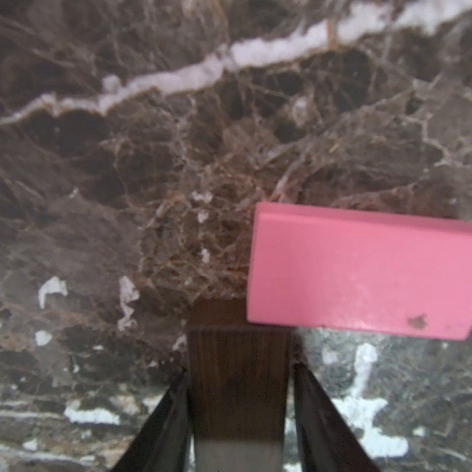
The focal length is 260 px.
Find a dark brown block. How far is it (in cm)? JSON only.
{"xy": [237, 351], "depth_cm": 7.3}
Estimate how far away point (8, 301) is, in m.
0.087
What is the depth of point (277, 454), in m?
0.085
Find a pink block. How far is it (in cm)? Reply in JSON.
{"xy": [347, 269], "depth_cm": 6.6}
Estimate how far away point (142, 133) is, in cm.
7.1
